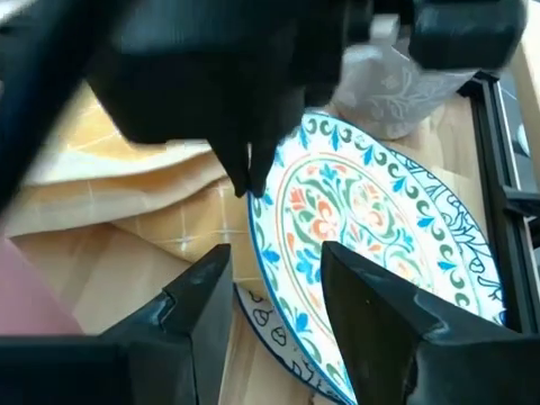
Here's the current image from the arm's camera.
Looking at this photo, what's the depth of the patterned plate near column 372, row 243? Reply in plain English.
The camera sees the patterned plate near column 372, row 243 at a depth of 282mm.
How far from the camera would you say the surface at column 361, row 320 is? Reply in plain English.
The scene depth at the surface at column 361, row 320 is 79mm.
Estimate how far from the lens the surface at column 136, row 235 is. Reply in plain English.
The surface at column 136, row 235 appears at a camera distance of 248mm.
